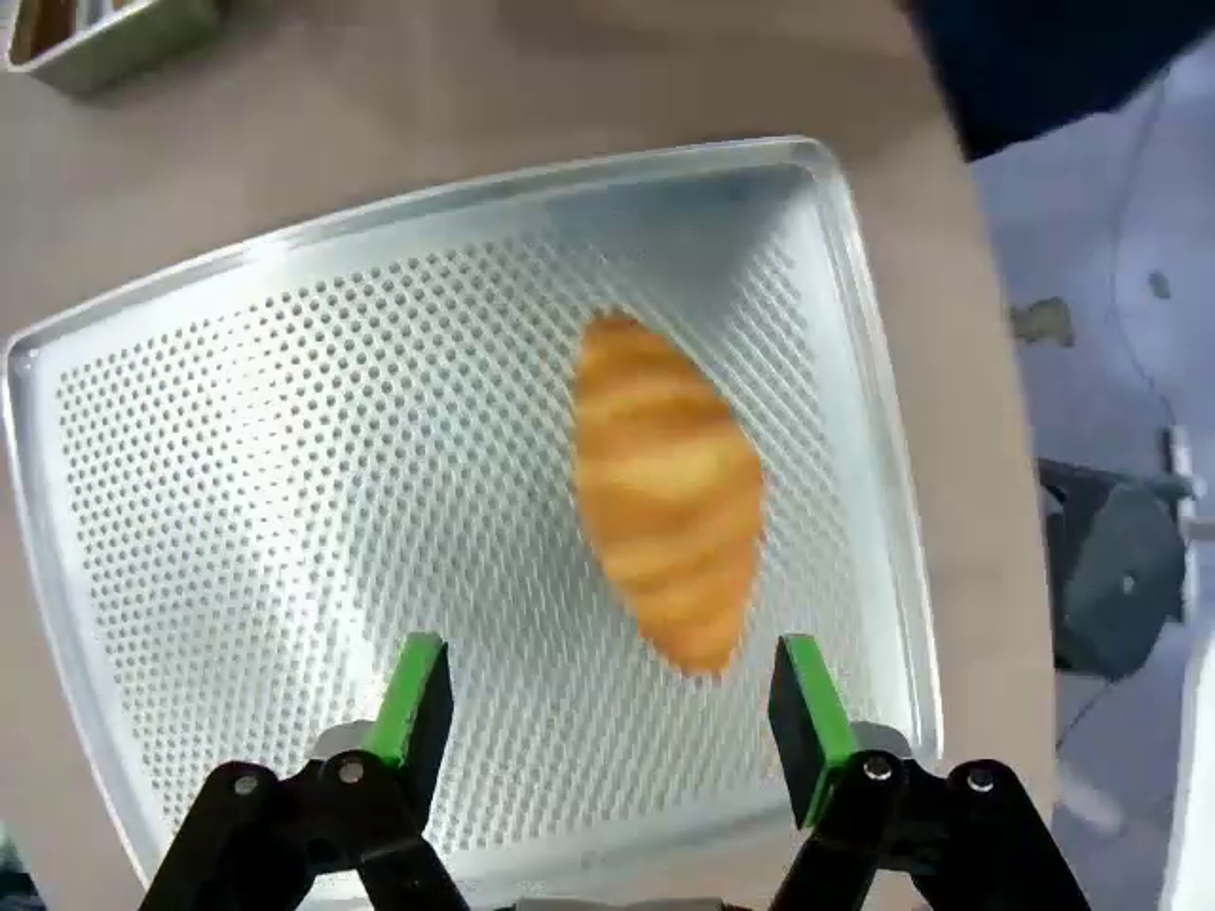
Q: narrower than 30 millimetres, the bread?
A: Nope
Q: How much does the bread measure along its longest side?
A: My estimate is 121 millimetres.
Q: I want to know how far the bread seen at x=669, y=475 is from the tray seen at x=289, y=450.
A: Close to 157 millimetres.
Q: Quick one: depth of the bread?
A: About 230 millimetres.
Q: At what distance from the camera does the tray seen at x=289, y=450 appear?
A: The tray seen at x=289, y=450 sits about 265 millimetres away.
